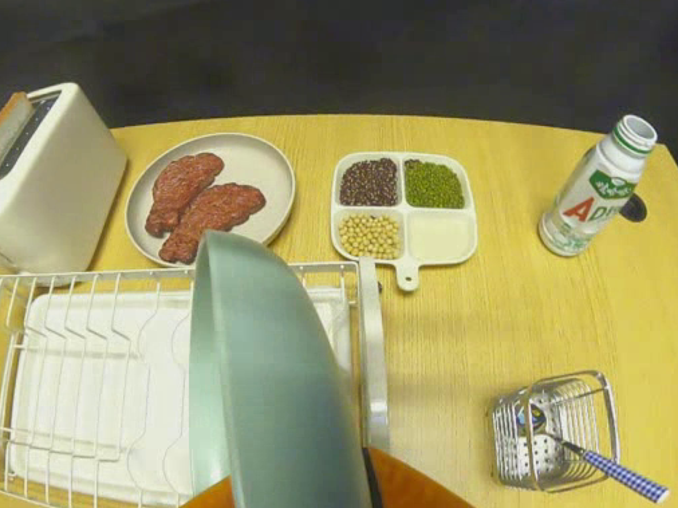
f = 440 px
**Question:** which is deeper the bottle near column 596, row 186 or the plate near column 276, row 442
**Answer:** bottle

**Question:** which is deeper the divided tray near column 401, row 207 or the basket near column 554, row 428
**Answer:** divided tray

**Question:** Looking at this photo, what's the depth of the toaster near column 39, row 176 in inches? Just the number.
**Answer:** 13.6

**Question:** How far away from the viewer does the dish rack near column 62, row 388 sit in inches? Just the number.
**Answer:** 15.0

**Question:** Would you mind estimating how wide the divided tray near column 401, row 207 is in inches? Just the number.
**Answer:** 6.3

